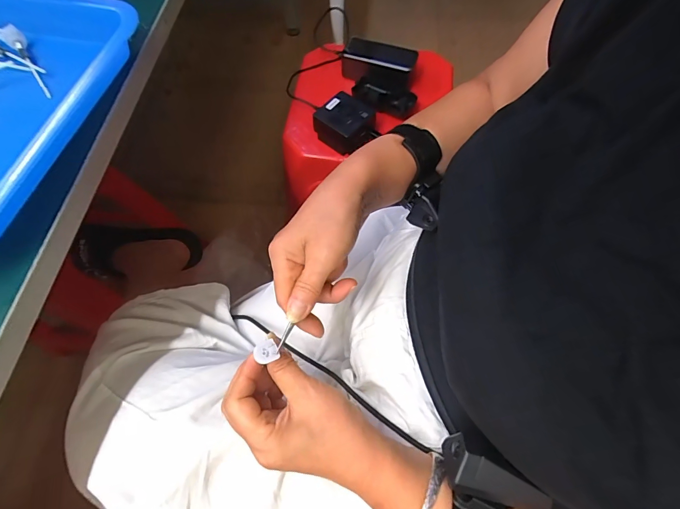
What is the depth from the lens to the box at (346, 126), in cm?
57.4
